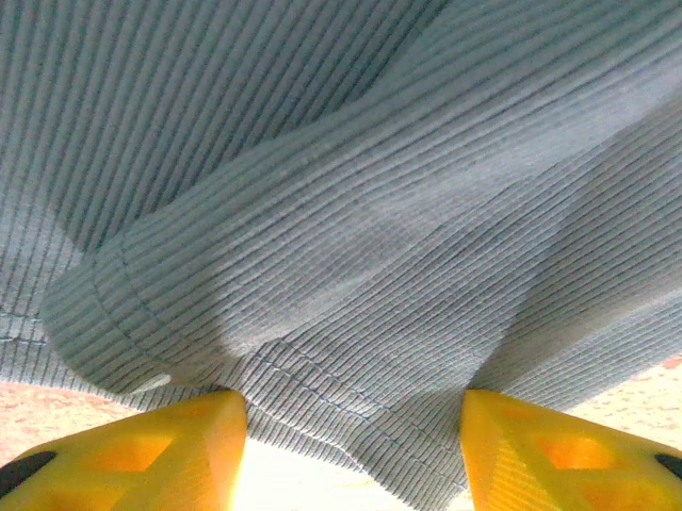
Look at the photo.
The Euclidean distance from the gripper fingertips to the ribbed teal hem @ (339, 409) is 0.6 cm.
